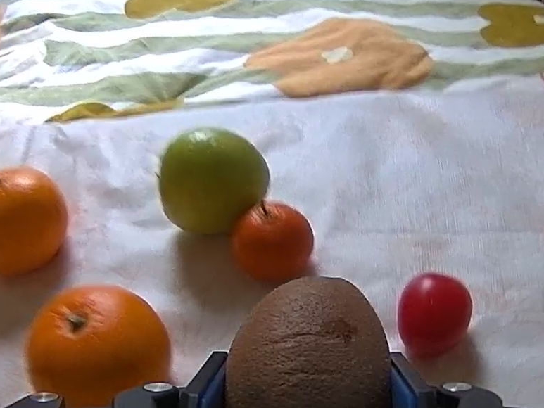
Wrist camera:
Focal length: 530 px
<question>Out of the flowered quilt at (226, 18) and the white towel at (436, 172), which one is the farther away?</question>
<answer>the flowered quilt</answer>
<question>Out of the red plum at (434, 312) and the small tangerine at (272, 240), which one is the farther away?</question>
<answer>the small tangerine</answer>
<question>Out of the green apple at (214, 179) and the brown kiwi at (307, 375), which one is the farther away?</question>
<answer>the green apple</answer>
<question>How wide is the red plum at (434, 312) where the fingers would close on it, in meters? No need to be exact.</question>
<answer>0.03 m</answer>
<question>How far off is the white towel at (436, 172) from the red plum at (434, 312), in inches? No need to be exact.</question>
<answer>5 in</answer>
